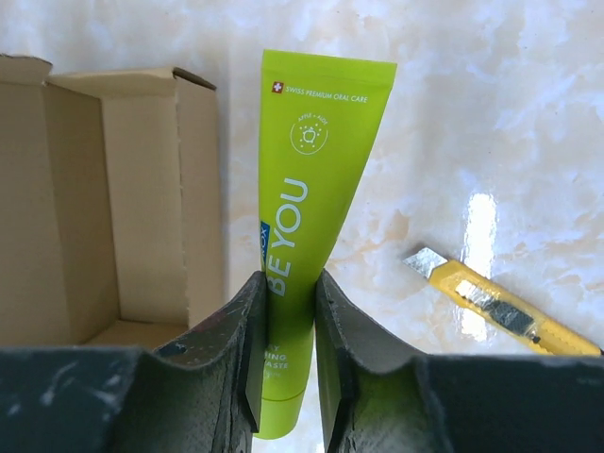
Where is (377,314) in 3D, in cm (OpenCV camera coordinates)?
(5.3, 5.9, 25.8)

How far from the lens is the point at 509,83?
224mm

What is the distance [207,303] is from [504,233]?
0.203 meters

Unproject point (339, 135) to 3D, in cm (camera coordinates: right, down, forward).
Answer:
(1.1, -2.9, 11.4)

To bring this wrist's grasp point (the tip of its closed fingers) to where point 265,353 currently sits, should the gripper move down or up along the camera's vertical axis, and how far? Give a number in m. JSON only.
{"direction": "down", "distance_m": 0.024}

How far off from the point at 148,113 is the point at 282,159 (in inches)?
7.79

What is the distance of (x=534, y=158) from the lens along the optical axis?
0.227 m

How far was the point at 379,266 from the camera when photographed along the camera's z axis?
0.832 feet

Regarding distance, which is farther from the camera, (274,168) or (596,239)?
(596,239)

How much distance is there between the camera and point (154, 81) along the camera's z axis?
22.7 cm

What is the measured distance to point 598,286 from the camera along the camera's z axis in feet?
0.752

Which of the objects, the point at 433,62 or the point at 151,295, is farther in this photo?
the point at 151,295

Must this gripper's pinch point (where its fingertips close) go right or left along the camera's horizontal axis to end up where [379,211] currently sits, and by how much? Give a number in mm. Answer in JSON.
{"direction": "right", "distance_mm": 56}

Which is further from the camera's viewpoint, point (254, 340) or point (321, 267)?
point (321, 267)

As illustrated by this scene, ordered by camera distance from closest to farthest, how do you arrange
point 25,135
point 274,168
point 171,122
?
1. point 274,168
2. point 25,135
3. point 171,122

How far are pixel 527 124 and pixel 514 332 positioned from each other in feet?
0.428

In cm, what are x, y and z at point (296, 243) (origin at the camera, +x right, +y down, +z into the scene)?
(-0.2, 0.4, 12.3)

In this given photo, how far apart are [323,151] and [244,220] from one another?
16.1 centimetres

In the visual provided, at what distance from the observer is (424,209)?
24.3cm

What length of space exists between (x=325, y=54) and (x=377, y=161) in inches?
3.10

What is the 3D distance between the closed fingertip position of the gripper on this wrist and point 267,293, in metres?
0.021

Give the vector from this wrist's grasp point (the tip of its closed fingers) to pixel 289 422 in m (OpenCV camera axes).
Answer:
(-0.002, 0.059, 0.002)

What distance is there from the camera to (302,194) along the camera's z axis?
0.389 feet

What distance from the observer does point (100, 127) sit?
275 mm

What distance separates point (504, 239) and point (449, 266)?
0.129ft

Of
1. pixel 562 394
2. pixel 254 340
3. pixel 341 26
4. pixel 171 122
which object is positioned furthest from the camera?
pixel 171 122

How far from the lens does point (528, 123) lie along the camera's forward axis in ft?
0.738
